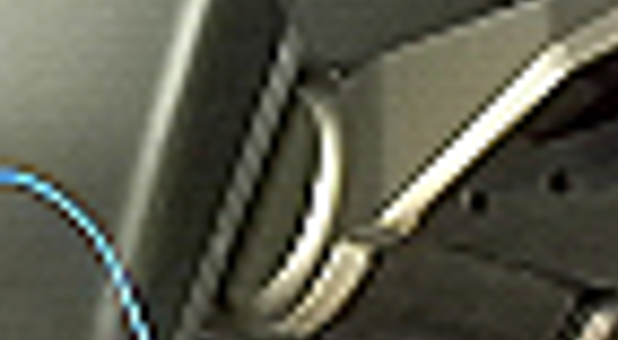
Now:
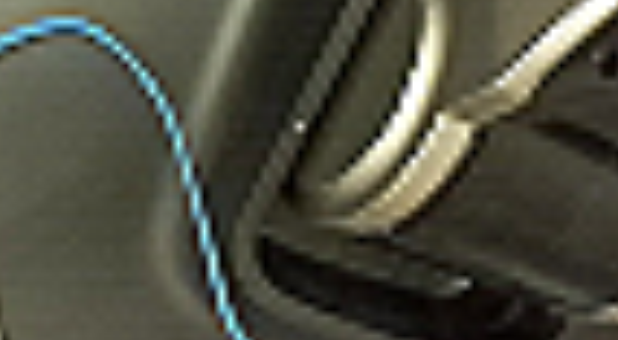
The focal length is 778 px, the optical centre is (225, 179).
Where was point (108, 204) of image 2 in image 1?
[50, 336]
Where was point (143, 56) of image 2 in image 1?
[72, 194]
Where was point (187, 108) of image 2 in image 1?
[117, 233]
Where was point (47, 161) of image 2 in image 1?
out of view
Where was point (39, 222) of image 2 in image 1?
out of view
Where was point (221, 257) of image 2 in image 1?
out of view
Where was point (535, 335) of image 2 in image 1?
out of view
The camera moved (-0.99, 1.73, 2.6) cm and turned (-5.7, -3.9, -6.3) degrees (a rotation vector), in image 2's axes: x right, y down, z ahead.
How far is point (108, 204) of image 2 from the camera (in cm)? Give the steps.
In image 1: (50, 336)
Lens distortion: small
Corrected for the turn = (50, 336) rotated by (5.7, 3.9, 6.3) degrees = (95, 239)
Disparity in y = 239 - 204 = 35 px
Pixels from centre = 239 - 179 = 60 px
Depth = (focal length · move down - pixels from centre · move ahead) / disparity = (778 · 1.73 - 60 · 2.6) / 35 = (1345.94 - 156) / 35 = 1189.94 / 35 = 34.0 cm
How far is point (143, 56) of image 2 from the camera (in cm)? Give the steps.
In image 1: (72, 194)
Lens distortion: small
Corrected for the turn = (72, 194) rotated by (5.7, 3.9, 6.3) degrees = (129, 103)
Disparity in y = 103 - 56 = 47 px
Pixels from centre = 103 - 179 = -76 px
Depth = (focal length · move down - pixels from centre · move ahead) / disparity = (778 · 1.73 - (-76) · 2.6) / 47 = (1345.94 - (-197.6)) / 47 = 1543.54 / 47 = 32.8 cm
